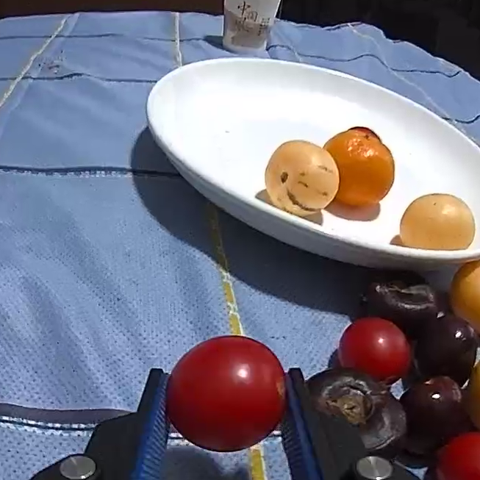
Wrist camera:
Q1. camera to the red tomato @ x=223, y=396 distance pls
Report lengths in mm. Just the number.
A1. 105

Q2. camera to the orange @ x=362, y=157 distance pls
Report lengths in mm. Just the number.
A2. 237

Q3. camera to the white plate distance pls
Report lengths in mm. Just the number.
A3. 314

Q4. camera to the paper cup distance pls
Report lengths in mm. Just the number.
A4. 447

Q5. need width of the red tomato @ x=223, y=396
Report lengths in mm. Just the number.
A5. 30

